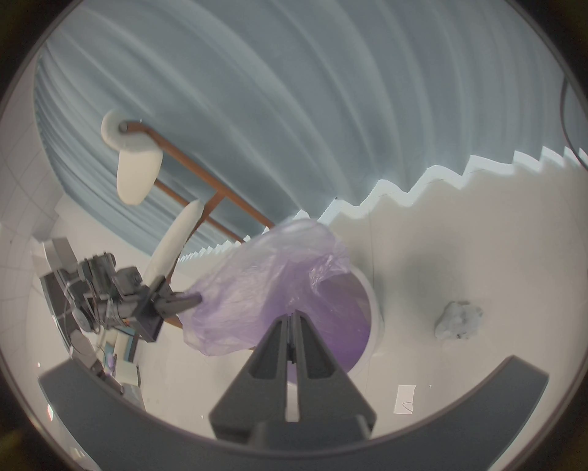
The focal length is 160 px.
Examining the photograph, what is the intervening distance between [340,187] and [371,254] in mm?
257

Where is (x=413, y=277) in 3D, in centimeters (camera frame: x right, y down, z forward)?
(32.2, 10.8, 35.6)

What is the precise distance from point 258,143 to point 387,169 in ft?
1.419

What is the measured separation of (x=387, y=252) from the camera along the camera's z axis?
437 millimetres

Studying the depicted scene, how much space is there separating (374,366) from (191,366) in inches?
38.87

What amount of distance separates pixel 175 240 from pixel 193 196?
43.6cm

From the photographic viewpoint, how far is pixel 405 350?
0.276 metres

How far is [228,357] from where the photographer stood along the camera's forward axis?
0.550 meters

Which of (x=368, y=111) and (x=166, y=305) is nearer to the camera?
(x=166, y=305)

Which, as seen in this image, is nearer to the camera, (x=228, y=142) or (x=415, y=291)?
(x=415, y=291)

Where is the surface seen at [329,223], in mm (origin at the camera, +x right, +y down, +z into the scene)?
(147, -52, 636)

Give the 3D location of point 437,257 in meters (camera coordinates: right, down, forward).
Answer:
(0.387, 0.057, 0.335)

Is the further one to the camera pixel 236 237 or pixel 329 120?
pixel 236 237

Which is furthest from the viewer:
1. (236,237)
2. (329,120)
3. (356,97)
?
(236,237)

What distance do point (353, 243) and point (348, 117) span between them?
383mm

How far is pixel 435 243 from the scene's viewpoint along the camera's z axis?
353 mm

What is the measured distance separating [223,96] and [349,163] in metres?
0.428

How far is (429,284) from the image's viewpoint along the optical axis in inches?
12.60

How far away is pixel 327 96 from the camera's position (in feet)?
1.025

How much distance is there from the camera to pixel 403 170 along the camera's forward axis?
432 millimetres

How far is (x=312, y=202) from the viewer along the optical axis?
625mm

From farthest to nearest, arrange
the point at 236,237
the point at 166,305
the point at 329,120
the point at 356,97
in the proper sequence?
1. the point at 236,237
2. the point at 329,120
3. the point at 356,97
4. the point at 166,305

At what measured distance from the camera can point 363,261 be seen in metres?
0.476
